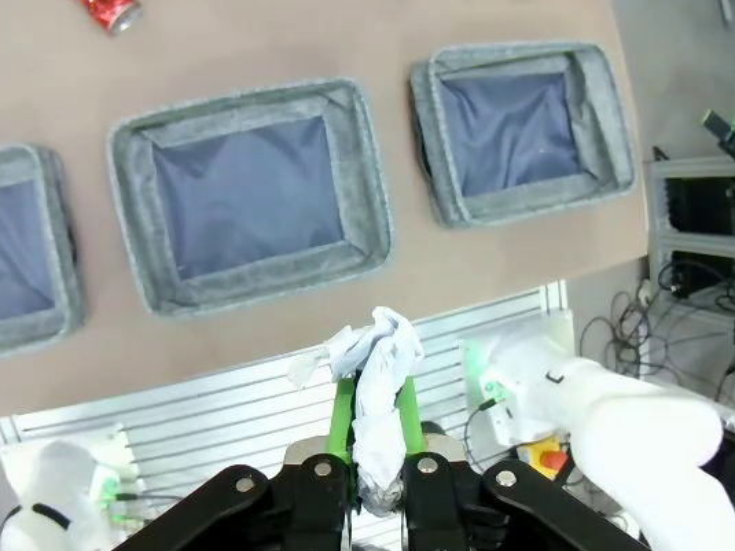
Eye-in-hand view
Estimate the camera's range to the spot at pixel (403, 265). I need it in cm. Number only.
64.8

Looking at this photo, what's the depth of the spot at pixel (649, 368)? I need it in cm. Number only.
196.0

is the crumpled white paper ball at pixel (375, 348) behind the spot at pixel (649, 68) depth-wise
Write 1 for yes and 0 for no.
0

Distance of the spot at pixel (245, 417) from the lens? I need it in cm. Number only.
76.1

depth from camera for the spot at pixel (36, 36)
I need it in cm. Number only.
47.6

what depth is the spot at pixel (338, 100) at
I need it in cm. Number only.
56.8

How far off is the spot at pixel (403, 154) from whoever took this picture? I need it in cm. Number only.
62.7

